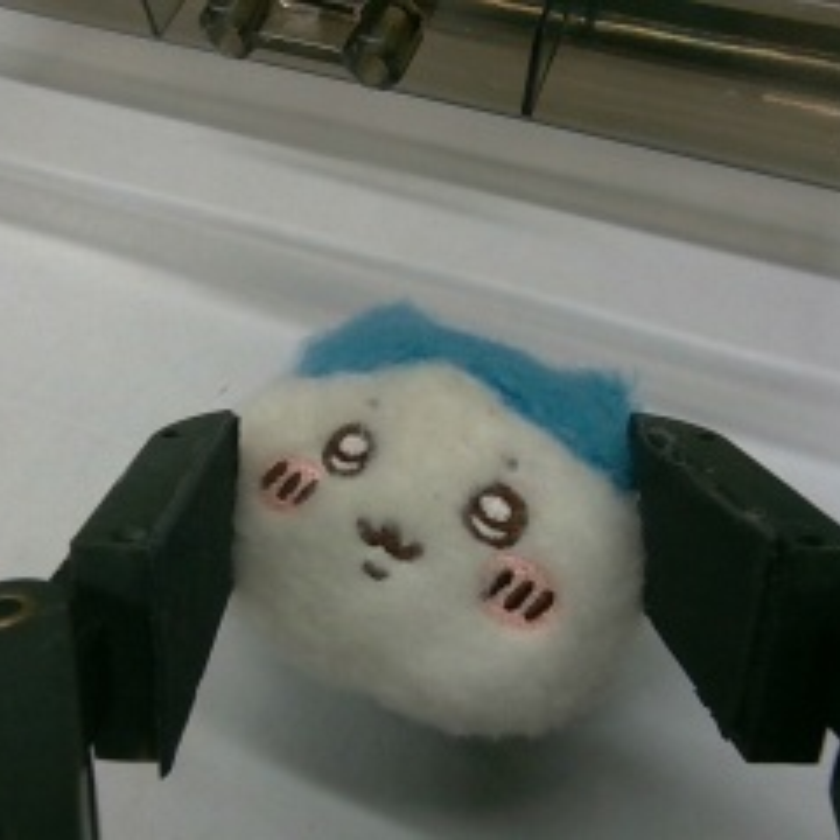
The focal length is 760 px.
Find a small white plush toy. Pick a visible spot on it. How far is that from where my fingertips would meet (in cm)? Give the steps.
Where the fingertips would meet: at (426, 463), depth ≈ 11.2 cm
Small white plush toy: at (435, 530), depth ≈ 8.2 cm
Forward = object depth − fingertip depth = 8.2 − 11.2 = -3.0 cm
Right of the fingertips ≈ -0.1 cm
Down from the fingertips ≈ 0.5 cm
Straight-line distance = √(forward² + right² + down²) = √((-3.0)² + (-0.1)² + 0.5²) = 3.0 cm
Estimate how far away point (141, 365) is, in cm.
14.8
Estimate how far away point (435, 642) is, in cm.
7.9
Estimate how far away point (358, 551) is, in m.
0.082
